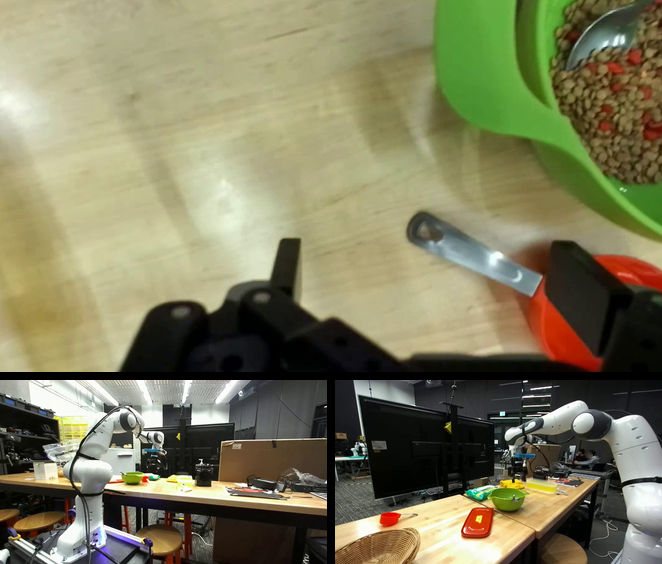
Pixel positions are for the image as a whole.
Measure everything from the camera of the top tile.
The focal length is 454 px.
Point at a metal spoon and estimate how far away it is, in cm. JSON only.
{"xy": [609, 34], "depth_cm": 25.3}
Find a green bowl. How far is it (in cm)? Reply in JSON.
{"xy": [482, 65], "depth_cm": 18.3}
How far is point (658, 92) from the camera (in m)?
0.26
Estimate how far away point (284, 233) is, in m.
0.27
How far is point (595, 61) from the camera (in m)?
0.25
